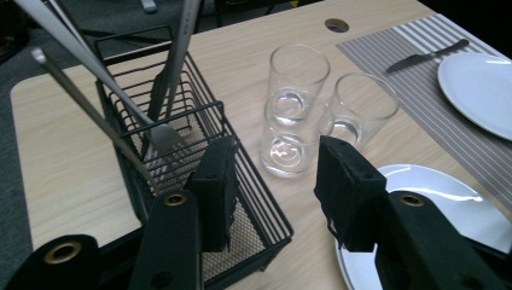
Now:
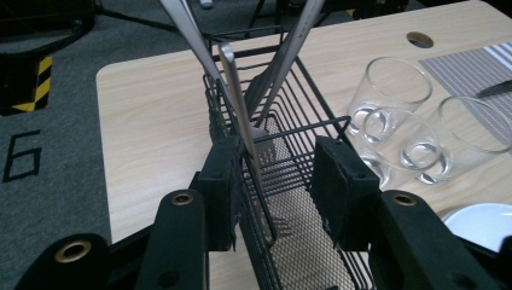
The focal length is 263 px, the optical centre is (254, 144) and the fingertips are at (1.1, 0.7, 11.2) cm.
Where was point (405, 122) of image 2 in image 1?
[315, 102]
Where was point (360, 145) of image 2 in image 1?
[278, 128]
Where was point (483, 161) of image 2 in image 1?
[377, 128]
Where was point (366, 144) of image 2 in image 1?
[285, 127]
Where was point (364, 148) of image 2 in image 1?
[281, 130]
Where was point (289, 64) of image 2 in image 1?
[181, 61]
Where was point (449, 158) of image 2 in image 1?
[359, 130]
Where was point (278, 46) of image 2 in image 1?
[170, 44]
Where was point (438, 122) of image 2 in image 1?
[337, 98]
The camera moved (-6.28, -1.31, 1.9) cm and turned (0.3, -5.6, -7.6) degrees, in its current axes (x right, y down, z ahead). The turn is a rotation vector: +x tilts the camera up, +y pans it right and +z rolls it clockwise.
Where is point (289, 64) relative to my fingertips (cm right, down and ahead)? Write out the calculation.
In image 1: (181, 61)
Lens distortion: small
With the camera's turn undone = (181, 61) rotated by (-0.3, 5.6, 7.6) degrees = (219, 57)
Disparity in x = 219 - 289 = -70 px
Pixels from centre = 219 - 254 = -35 px
Depth = (focal length · move right - pixels from centre · move ahead) / disparity = (263 · (-6.28) - (-35) · 1.9) / (-70) = (-1651.64 - (-66.5)) / (-70) = -1585.14 / (-70) = 22.6 cm
Right of the camera = (x - centre x) · depth / focal length = (289 - 254) · 22.6 / 263 = 3.0 cm
Down from the camera = (y - centre y) · depth / focal length = (64 - 144) · 22.6 / 263 = -6.9 cm
Offset = (right, down, depth) - fingertips = (3.0, -6.9, 22.6) - (1.1, 0.7, 11.2) = (1.9, -7.6, 11.4) cm
Is that point where the fingertips would close? no
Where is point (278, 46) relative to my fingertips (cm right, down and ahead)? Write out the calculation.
In image 1: (170, 44)
Lens distortion: small
With the camera's turn undone = (170, 44) rotated by (-0.3, 5.6, 7.6) degrees = (211, 40)
Disparity in x = 211 - 278 = -67 px
Pixels from centre = 211 - 254 = -43 px
Depth = (focal length · move right - pixels from centre · move ahead) / disparity = (263 · (-6.28) - (-43) · 1.9) / (-67) = (-1651.64 - (-81.7)) / (-67) = -1569.94 / (-67) = 23.4 cm
Right of the camera = (x - centre x) · depth / focal length = (278 - 254) · 23.4 / 263 = 2.1 cm
Down from the camera = (y - centre y) · depth / focal length = (46 - 144) · 23.4 / 263 = -8.7 cm
Offset = (right, down, depth) - fingertips = (2.1, -8.7, 23.4) - (1.1, 0.7, 11.2) = (1.0, -9.4, 12.2) cm
Is that point where the fingertips would close? no
